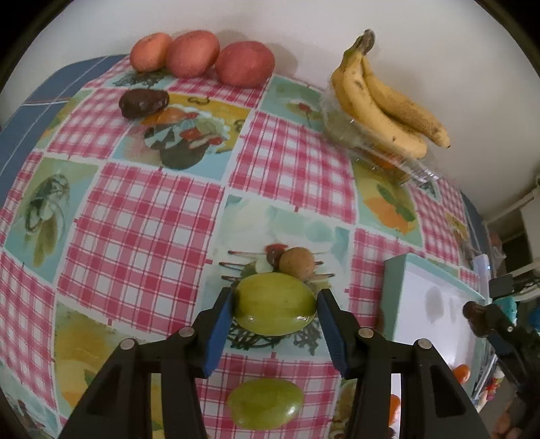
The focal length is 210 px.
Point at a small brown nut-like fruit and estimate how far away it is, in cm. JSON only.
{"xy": [297, 262], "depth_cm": 14.2}
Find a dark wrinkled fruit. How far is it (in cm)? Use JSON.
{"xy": [137, 102], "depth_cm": 13.5}
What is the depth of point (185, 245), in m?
0.142
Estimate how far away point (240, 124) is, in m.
0.194
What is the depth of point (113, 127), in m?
0.147
